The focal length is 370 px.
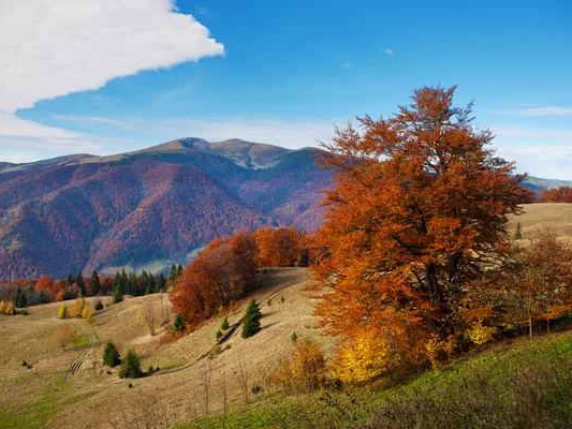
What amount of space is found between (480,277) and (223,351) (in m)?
28.8

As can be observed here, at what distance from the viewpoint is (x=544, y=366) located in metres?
9.90

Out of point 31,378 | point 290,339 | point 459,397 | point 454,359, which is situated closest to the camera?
point 459,397

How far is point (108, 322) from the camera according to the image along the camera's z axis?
66599 millimetres

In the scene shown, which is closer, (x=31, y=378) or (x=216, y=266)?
(x=31, y=378)

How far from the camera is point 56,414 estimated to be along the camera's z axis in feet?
99.5

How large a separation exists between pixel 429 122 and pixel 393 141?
2.13 m

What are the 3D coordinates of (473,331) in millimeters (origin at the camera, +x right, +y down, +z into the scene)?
(7897, 4950, 15651)

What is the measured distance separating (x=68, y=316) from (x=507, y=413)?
283 feet

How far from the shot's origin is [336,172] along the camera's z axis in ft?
61.3

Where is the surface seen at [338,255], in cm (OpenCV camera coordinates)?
(233, 184, 1638)

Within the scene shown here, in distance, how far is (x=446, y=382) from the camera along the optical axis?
1262 centimetres

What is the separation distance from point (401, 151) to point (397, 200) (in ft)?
9.00

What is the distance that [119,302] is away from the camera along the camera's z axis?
78875 mm

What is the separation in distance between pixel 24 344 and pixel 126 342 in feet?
53.5

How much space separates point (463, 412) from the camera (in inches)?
288

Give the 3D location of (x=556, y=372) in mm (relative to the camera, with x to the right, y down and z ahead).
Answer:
(6270, 3675, 8681)

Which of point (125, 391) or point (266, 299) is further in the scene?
point (266, 299)

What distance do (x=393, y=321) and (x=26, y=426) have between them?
1247 inches

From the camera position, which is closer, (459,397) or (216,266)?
(459,397)

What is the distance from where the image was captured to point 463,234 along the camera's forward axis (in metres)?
14.6

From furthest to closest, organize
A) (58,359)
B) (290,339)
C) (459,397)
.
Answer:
1. (58,359)
2. (290,339)
3. (459,397)

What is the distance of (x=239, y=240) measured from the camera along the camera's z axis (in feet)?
220
